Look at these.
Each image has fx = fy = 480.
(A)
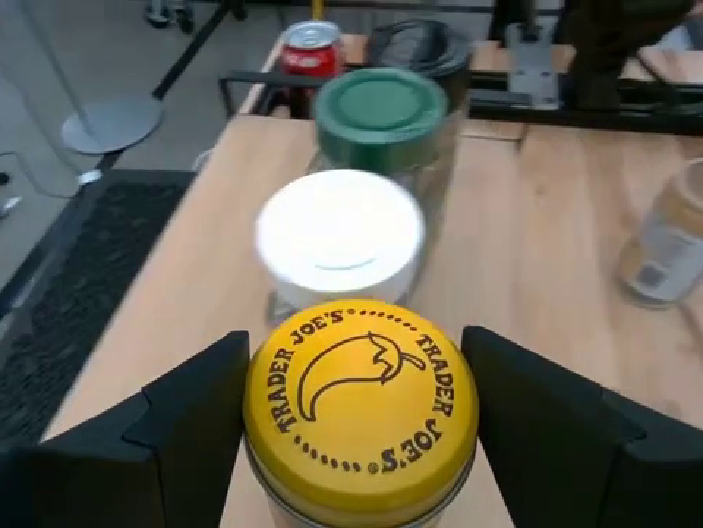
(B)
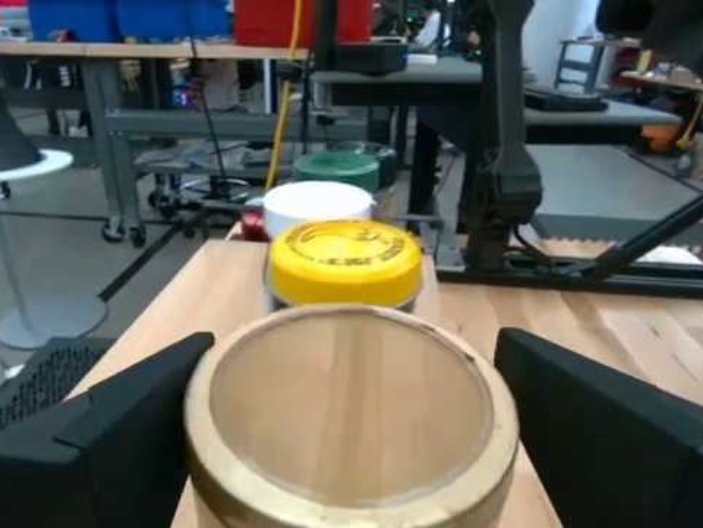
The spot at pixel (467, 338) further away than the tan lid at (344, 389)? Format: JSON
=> {"estimate": true}
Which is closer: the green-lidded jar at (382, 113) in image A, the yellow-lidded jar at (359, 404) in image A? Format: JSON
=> {"estimate": "yellow-lidded jar"}
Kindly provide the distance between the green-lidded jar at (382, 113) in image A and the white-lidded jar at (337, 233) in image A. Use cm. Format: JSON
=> {"estimate_cm": 5.5}
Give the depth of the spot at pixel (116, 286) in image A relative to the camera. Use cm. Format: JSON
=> {"estimate_cm": 65.3}
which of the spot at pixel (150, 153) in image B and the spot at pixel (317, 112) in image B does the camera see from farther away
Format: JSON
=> {"estimate": "spot at pixel (150, 153) in image B"}
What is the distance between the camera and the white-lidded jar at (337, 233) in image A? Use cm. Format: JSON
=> {"estimate_cm": 12.8}
